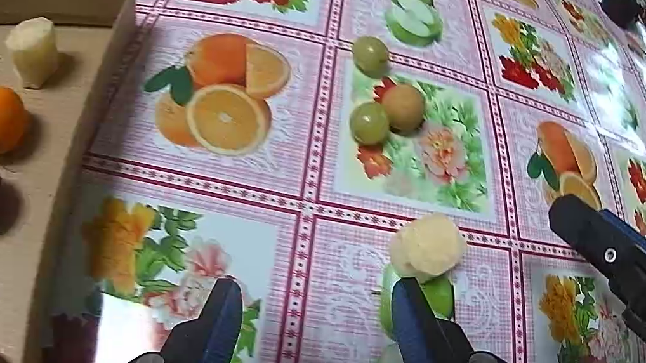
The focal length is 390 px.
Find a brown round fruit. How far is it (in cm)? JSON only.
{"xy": [403, 107], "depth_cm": 21.1}
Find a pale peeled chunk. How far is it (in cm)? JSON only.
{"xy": [32, 50], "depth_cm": 16.1}
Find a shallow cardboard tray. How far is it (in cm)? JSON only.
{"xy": [94, 88], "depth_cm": 16.0}
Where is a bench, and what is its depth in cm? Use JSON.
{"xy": [323, 177], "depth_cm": 20.2}
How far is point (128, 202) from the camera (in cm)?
17.2
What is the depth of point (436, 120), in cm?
23.6
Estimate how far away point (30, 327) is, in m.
0.106
